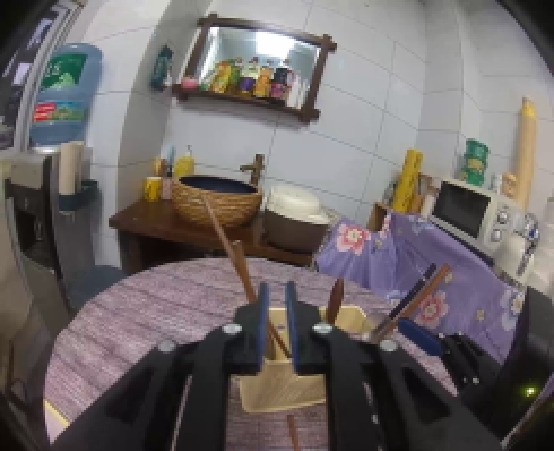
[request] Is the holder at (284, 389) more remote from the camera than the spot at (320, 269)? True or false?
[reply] false
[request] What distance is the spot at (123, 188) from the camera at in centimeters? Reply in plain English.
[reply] Looking through the camera, the spot at (123, 188) is about 68.9 cm away.
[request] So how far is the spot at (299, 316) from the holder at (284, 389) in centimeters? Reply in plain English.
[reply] Taking depth into account, the spot at (299, 316) and the holder at (284, 389) are 17.4 cm apart.
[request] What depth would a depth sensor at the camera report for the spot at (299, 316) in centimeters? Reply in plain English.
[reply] By my estimate, the spot at (299, 316) is 8.6 cm from the camera.
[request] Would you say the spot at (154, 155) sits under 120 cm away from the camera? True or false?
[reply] true
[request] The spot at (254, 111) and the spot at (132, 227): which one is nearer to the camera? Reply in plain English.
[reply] In the depth comparison of the spot at (254, 111) and the spot at (132, 227), the closer one is the spot at (132, 227).
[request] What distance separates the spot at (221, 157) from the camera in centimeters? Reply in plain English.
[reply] In camera coordinates, the spot at (221, 157) has a depth of 103.5 cm.
